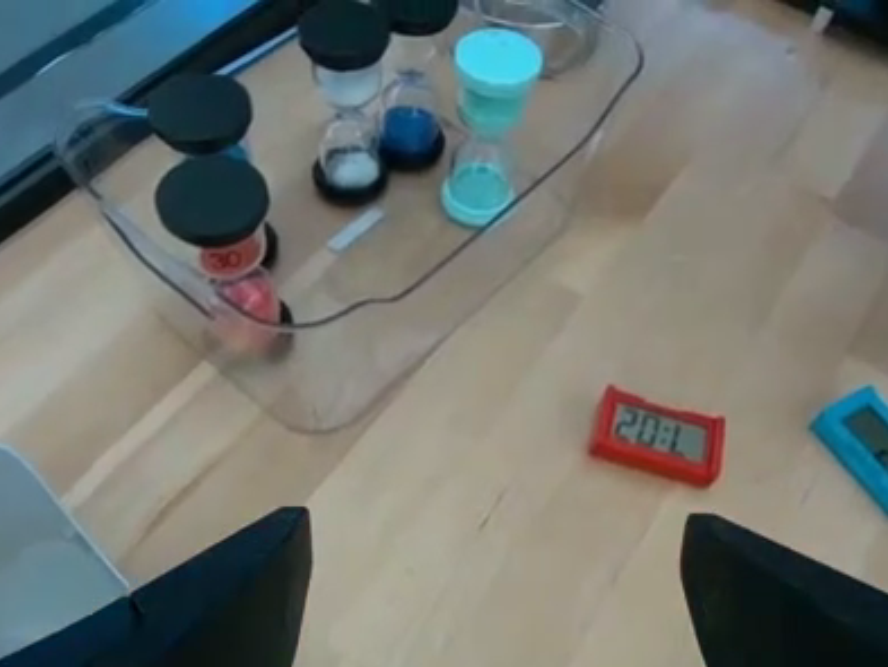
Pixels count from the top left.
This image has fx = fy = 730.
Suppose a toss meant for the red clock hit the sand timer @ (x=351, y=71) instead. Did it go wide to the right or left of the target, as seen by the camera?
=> left
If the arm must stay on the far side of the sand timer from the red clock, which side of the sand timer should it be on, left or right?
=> left
